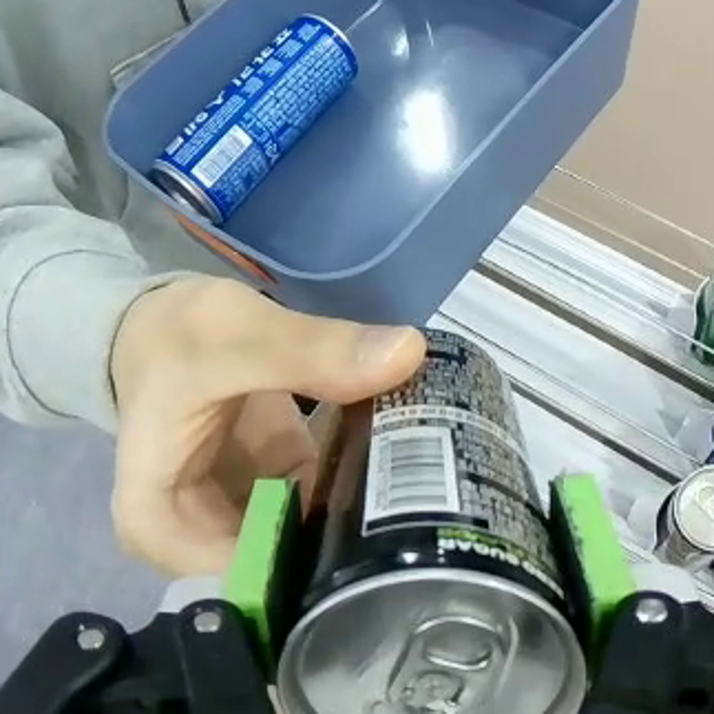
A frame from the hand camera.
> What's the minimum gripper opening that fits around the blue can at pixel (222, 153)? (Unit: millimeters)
About 52 millimeters, judging by the image.
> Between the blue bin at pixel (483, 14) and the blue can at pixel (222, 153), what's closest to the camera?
Closer: the blue can
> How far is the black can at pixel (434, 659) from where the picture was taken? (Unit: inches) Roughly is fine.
It's about 4 inches away.
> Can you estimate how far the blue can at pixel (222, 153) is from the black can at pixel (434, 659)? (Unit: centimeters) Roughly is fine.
Best guess: 36 centimeters.
